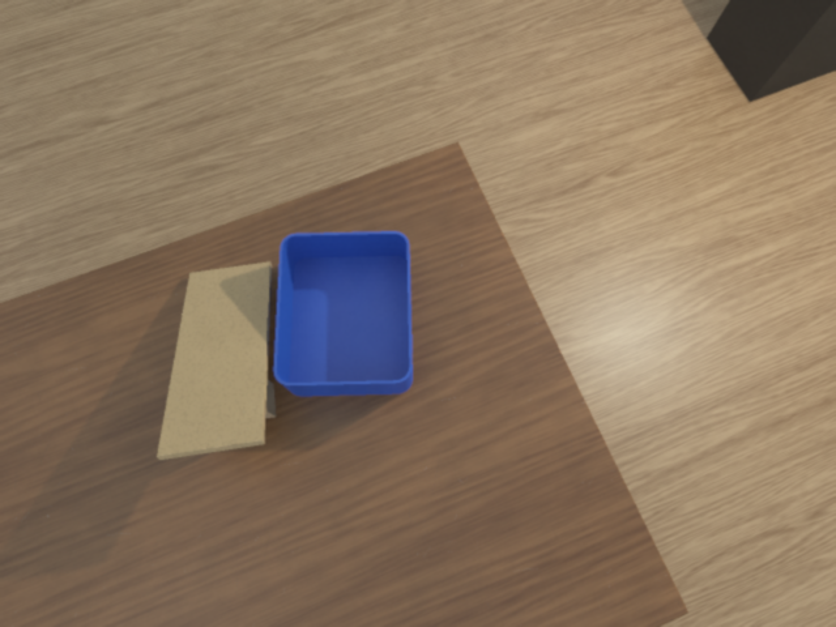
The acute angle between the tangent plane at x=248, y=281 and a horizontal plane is 24 degrees.
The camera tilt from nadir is 18 degrees.
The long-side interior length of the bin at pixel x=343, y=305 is 168 millimeters.
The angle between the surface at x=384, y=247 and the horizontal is 90 degrees.
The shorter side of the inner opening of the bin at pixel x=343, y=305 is 140 millimeters.
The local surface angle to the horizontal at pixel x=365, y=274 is 0 degrees.
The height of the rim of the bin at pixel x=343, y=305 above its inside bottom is 64 millimeters.
